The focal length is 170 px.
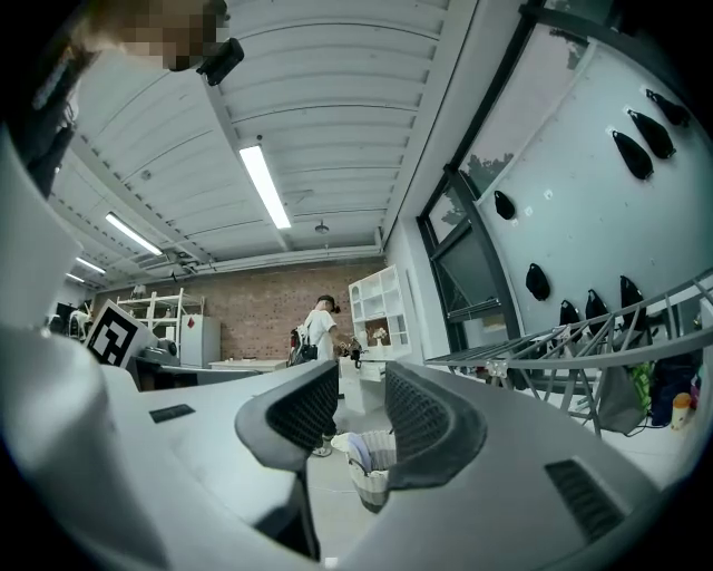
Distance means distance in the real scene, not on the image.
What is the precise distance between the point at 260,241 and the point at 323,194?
1649 mm

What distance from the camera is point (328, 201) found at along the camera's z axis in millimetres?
2256

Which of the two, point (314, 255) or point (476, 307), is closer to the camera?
point (476, 307)

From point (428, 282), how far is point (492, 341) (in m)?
1.013

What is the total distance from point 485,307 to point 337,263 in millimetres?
2574

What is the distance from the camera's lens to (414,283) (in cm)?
214.6

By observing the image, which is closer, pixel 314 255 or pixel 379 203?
pixel 379 203

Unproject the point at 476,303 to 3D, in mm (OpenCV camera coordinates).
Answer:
(1236, 255, 1555)

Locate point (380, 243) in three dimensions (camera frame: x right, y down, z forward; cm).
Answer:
(39.7, -64.8, 298.4)

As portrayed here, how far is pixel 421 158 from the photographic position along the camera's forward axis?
151.8cm

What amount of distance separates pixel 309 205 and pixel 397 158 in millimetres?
1343

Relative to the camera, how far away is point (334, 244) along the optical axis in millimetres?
3363

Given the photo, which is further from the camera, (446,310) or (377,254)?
(377,254)

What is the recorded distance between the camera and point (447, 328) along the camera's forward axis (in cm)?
186.7

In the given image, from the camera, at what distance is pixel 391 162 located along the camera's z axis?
69.35 inches

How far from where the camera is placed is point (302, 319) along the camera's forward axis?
9.431ft

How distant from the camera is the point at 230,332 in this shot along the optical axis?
2665 millimetres
